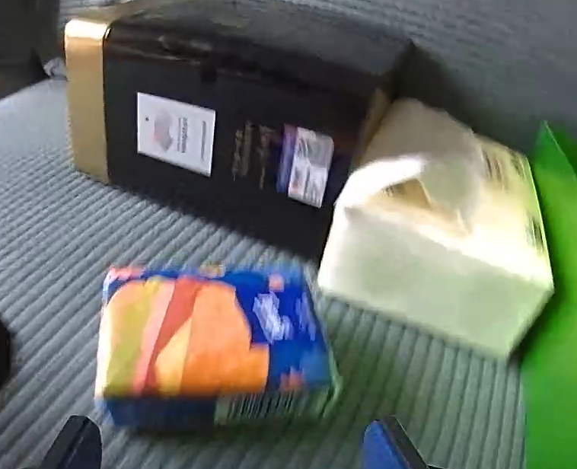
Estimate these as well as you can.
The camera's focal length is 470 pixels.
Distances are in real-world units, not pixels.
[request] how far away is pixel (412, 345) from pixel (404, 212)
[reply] 5.4 centimeters
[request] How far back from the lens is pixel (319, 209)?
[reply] 18.5 centimeters
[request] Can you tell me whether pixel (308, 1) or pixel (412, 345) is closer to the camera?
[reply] pixel (412, 345)
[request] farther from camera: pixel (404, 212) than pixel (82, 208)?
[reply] no
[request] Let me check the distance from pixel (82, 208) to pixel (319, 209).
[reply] 11.3 centimeters
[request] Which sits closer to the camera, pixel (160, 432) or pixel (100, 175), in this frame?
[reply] pixel (160, 432)
